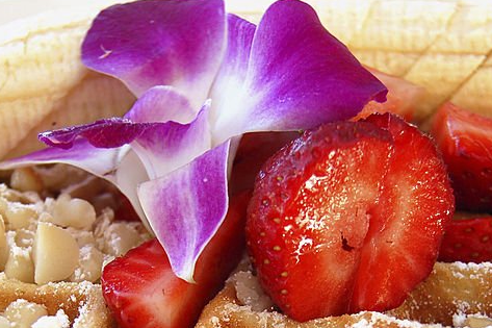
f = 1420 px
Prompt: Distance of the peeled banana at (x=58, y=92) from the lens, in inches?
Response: 10.5

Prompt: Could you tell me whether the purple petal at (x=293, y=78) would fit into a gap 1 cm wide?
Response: No

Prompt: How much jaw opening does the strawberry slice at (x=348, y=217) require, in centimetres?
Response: 3.0

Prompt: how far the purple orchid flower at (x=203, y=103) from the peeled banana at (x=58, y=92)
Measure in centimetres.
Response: 3.7

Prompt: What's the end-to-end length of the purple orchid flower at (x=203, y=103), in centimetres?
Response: 6.0

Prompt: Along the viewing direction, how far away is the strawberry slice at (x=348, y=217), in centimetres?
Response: 22.2

